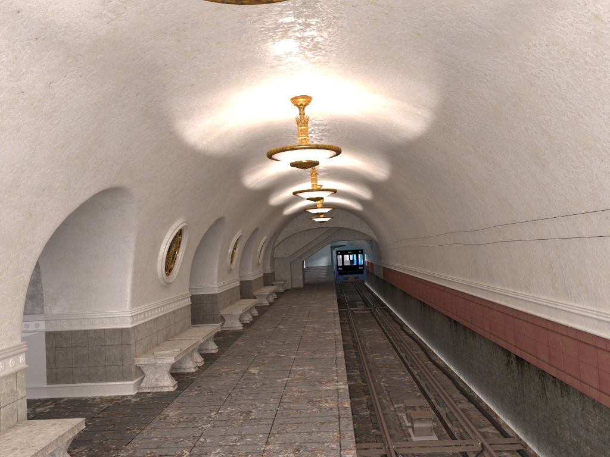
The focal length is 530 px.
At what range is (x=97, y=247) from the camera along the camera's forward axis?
7659 mm

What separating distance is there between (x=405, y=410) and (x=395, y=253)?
1180 centimetres

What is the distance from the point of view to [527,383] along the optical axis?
7.52 m

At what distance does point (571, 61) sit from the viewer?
3.72 metres

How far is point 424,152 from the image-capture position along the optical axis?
27.0 feet

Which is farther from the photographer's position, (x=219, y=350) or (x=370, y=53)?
(x=219, y=350)

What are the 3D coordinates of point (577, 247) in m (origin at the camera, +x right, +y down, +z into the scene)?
(2.77, 0.20, 5.37)

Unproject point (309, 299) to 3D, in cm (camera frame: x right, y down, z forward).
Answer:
(18, 286, 2137)

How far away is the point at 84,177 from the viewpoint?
542cm

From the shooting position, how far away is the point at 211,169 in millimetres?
8924

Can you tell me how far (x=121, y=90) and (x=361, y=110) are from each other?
3.71 metres

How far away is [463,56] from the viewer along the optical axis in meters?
4.66

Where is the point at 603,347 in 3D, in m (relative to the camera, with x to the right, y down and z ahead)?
(2.90, 1.15, 5.13)

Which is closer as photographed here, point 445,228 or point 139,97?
point 139,97

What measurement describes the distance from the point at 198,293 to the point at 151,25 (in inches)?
405

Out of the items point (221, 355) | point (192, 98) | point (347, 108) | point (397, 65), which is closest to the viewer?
point (397, 65)

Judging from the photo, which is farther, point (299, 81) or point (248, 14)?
point (299, 81)

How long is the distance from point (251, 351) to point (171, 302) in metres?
1.96

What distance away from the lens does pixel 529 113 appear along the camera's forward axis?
476 centimetres

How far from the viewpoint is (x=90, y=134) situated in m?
5.00

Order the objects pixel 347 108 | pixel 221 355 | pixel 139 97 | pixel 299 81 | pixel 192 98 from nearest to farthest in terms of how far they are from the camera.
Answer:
pixel 139 97
pixel 192 98
pixel 299 81
pixel 347 108
pixel 221 355

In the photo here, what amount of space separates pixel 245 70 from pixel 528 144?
3033mm

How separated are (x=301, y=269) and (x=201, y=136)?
21.8 metres
